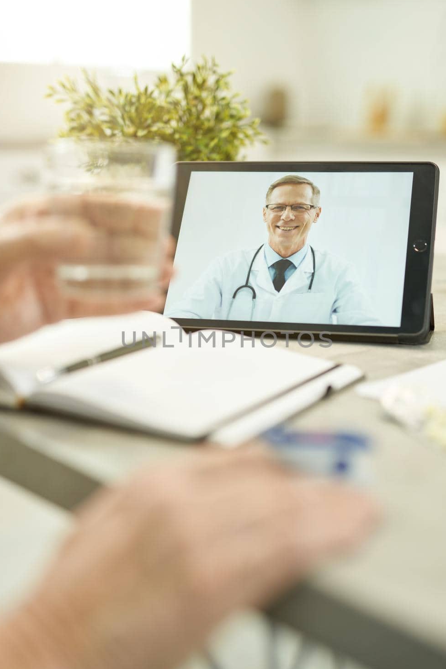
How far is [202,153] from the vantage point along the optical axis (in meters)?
1.09

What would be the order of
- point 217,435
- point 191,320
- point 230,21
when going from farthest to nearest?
point 230,21
point 191,320
point 217,435

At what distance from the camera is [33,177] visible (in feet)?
12.5

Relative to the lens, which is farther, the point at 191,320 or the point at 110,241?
the point at 191,320

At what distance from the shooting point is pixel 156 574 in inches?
12.7

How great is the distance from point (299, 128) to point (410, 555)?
209 inches

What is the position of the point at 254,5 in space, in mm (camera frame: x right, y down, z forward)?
(242, -2507, 5231)

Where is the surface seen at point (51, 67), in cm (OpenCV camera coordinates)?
(-106, -166, 426)

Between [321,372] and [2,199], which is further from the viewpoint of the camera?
[2,199]

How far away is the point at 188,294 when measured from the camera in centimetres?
83

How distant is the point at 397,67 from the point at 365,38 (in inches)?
14.8

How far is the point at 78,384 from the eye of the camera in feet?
1.84

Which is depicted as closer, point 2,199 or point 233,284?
point 233,284

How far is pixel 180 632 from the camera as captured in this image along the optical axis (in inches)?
12.2

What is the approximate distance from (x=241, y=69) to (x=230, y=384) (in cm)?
510

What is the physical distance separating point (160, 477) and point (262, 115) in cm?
536

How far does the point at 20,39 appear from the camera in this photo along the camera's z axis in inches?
159

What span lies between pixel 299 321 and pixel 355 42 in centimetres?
506

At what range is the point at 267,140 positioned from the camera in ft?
4.08

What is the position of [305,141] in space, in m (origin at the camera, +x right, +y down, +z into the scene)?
(0.63, -1.48, 5.26)

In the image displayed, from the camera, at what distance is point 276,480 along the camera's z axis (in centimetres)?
39

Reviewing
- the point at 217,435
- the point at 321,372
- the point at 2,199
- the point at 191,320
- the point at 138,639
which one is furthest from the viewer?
the point at 2,199

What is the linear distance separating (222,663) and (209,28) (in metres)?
4.60
